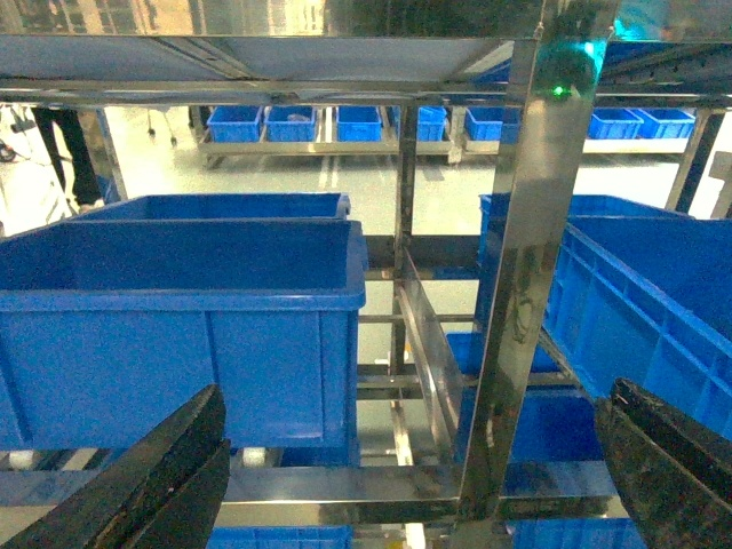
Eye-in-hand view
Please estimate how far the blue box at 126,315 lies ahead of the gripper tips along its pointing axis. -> roughly 26.3 centimeters
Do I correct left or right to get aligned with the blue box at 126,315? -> left
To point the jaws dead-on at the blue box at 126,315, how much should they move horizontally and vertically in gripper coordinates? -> left 22.8 centimeters; down 15.7 centimeters
